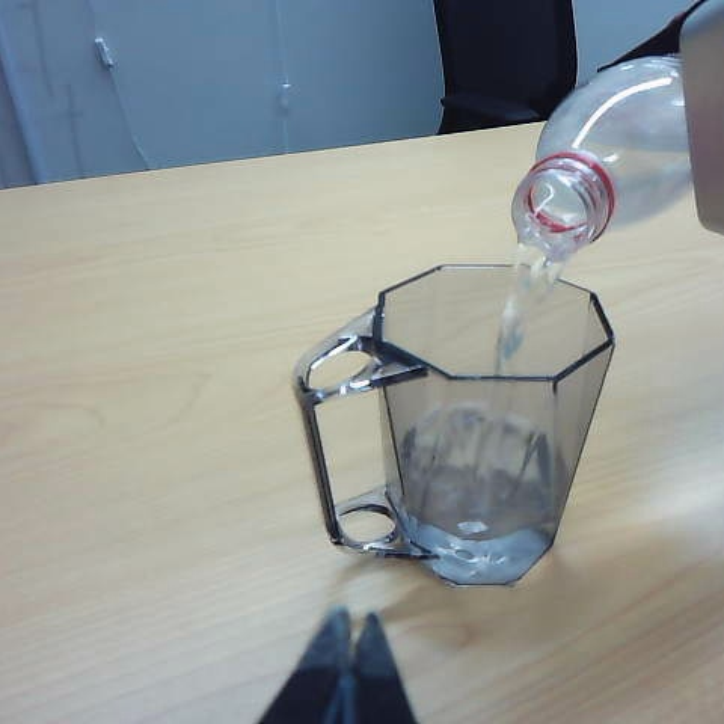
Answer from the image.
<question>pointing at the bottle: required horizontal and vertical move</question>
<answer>About 7.1 centimetres to the right and 3.0 centimetres up.</answer>
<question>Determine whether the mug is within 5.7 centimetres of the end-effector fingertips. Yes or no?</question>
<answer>No.</answer>
